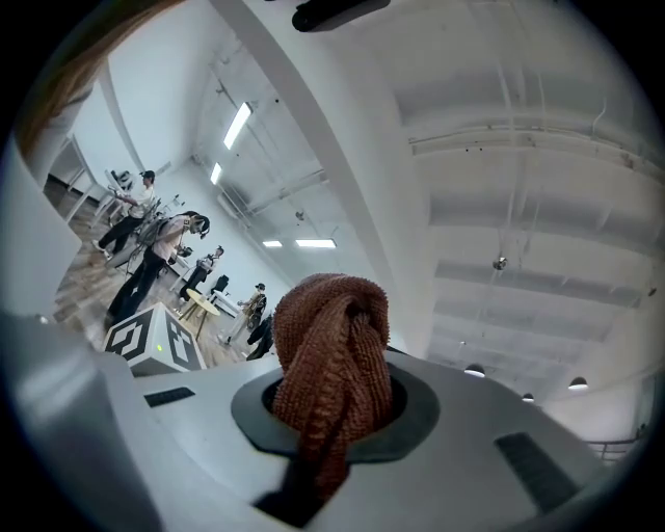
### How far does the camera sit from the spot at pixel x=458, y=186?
~179.9cm

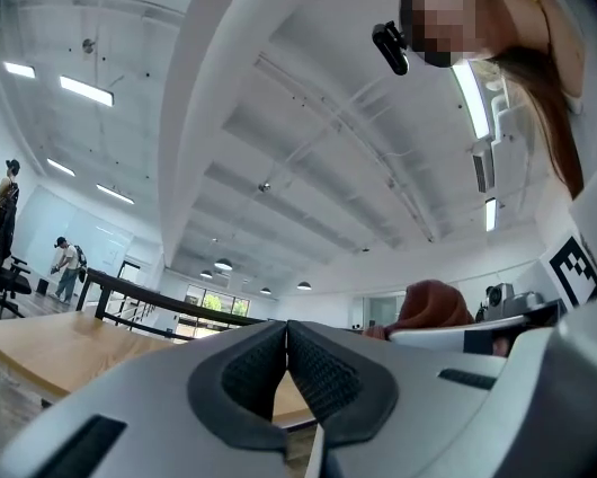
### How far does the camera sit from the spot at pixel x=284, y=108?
~224.4cm

